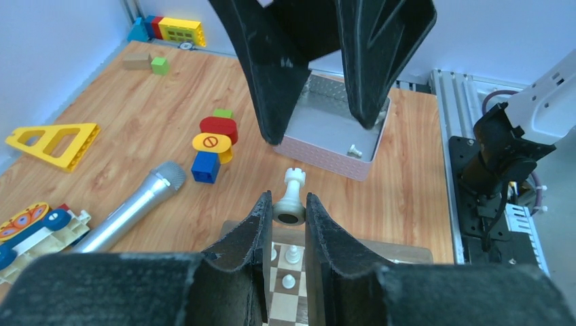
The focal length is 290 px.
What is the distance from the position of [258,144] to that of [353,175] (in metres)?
0.175

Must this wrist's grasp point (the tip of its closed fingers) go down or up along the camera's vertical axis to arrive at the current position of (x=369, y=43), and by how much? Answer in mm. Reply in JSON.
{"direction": "up", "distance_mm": 74}

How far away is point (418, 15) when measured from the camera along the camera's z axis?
0.155 m

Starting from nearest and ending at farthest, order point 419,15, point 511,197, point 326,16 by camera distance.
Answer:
1. point 419,15
2. point 326,16
3. point 511,197

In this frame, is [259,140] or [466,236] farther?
[259,140]

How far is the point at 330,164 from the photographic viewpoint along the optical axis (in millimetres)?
485

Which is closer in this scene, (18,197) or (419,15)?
(419,15)

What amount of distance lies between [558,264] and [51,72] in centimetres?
89.2

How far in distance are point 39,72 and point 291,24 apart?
552 millimetres

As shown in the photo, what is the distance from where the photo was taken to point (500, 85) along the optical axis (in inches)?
26.27

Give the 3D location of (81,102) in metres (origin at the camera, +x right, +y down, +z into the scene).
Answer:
(-0.407, -0.121, 0.560)

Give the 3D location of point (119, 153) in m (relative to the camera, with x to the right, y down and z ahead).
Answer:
(-0.294, -0.020, 0.496)

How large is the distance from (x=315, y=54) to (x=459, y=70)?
61.0cm

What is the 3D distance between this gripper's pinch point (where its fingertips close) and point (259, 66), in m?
0.085

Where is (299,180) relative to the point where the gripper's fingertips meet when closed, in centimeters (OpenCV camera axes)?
(0.5, -1.0, 0.5)

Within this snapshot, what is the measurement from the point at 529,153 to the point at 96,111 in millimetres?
708

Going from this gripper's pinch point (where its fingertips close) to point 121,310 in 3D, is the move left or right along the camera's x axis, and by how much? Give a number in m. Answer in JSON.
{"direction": "left", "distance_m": 0.017}

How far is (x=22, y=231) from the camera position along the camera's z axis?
0.368 metres

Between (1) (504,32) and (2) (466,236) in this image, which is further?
(1) (504,32)

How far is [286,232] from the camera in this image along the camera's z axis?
1.330ft

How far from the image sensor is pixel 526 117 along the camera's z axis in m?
0.357

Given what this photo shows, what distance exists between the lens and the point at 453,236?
1.459ft

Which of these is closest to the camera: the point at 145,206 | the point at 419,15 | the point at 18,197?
the point at 419,15

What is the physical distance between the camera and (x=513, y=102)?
0.382 meters

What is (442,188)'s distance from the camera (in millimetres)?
490

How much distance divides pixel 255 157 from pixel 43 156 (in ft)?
1.106

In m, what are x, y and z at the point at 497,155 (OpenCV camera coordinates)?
(0.276, -0.014, 0.394)
